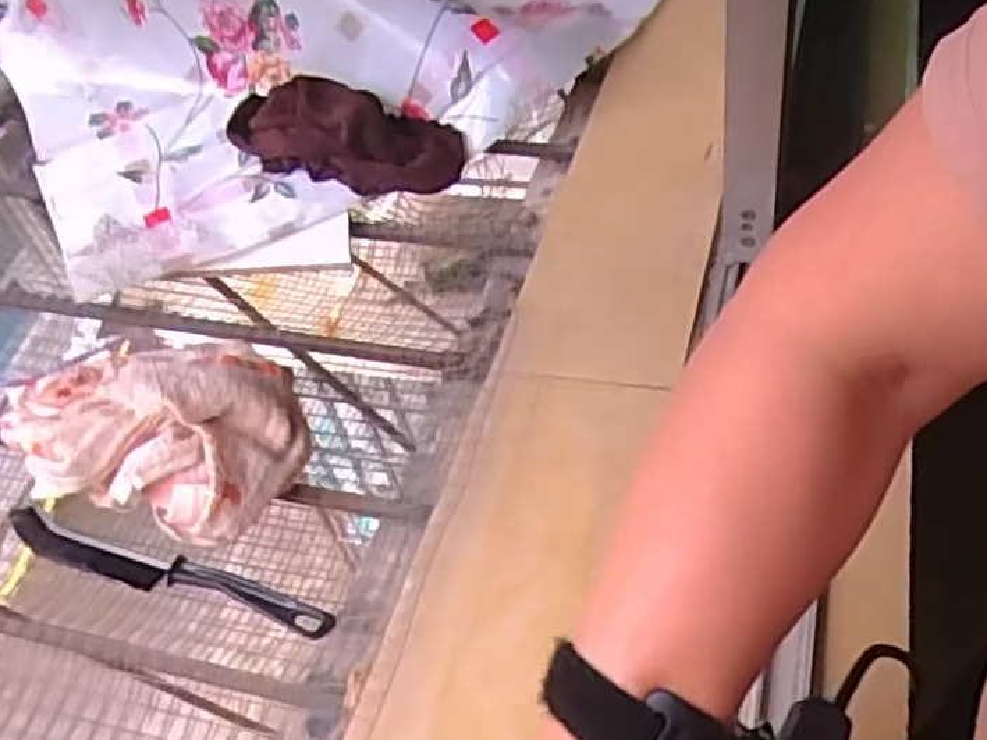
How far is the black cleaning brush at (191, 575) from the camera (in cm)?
52.8
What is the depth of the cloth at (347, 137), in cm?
73.4
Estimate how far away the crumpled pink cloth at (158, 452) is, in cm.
56.8
